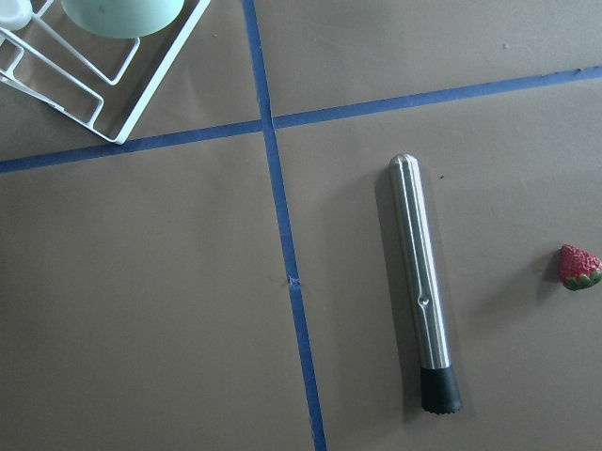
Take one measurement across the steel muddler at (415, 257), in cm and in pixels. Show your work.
Actual size ≈ 20.8 cm
Endpoints: (397, 155), (443, 413)
Apparent size = √((443 - 397)² + (413 - 155)²) = 262 px
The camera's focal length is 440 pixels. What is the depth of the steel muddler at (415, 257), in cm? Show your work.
Depth = focal length · actual size / apparent size = 440 · 20.8 / 262 = 34.9 cm
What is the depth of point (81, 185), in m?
0.36
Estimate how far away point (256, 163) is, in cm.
36.3
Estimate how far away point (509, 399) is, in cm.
36.7
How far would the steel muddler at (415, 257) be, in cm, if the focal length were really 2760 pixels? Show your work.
Depth = focal length · actual size / apparent size = 2760 · 20.8 / 262 = 219.1 cm
